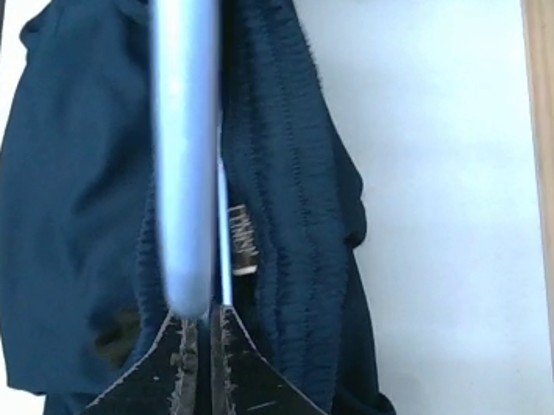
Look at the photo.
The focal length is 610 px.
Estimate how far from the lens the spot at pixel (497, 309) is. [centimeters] 37 cm.
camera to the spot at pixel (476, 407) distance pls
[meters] 0.36 m.
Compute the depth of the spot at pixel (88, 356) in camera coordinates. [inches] 13 in.
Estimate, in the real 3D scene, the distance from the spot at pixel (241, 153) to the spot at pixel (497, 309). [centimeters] 23 cm.
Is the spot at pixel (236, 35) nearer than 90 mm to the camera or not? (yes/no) No.
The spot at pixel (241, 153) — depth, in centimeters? 21 cm.
